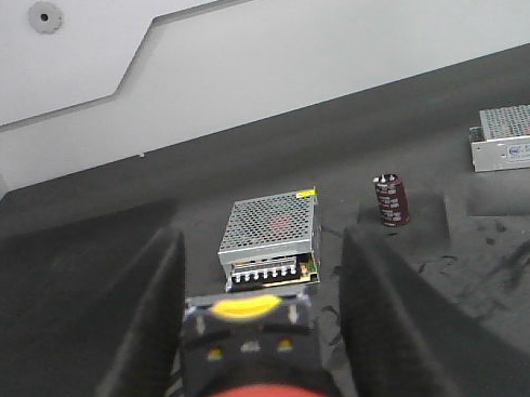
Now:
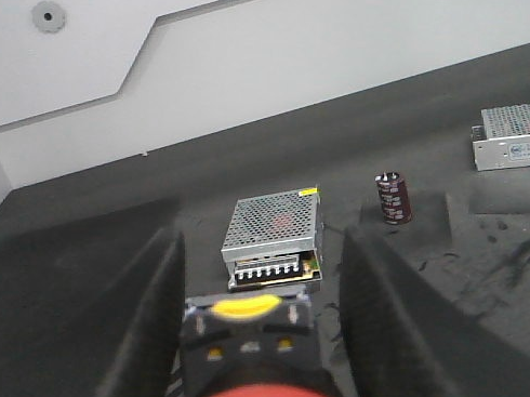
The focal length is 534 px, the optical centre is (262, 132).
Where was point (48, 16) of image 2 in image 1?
[44, 17]
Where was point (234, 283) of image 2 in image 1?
[231, 286]
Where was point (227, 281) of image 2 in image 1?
[224, 284]
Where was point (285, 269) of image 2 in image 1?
[282, 272]
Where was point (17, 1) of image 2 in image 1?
[14, 2]
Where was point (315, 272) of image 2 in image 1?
[312, 274]
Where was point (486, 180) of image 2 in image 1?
[484, 181]
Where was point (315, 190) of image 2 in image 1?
[312, 192]
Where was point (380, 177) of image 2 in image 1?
[378, 179]
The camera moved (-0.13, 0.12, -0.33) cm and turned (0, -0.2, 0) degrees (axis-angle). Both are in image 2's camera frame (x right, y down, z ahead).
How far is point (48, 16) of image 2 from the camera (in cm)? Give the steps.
Same point in image 1: (44, 17)
Lens distortion: small
With the camera's turn undone = (44, 17) rotated by (0, 0.2, 0) degrees = (46, 17)
Disparity in x = 46 - 48 = -2 px, too small to triangulate
Estimated depth ≈ 89.8 cm
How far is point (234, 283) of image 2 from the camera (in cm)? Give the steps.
Same point in image 1: (231, 286)
Lens distortion: small
With the camera's turn undone = (231, 286) rotated by (0, 0.2, 0) degrees = (233, 286)
Disparity in y = 286 - 283 = 3 px, too small to triangulate
Estimated depth ≈ 53.7 cm
